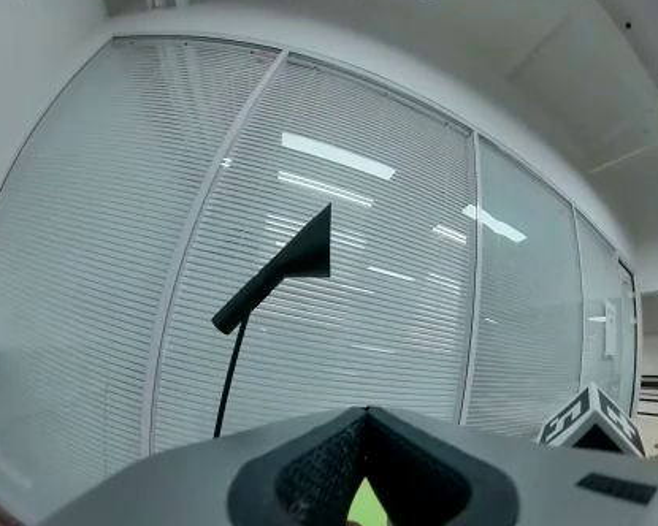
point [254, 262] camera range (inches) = 29.0
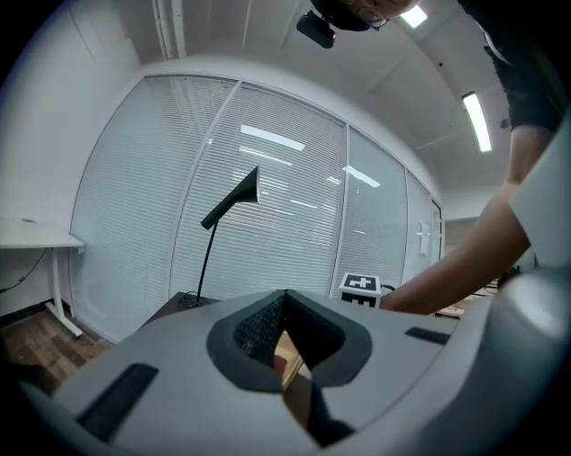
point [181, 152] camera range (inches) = 26.2
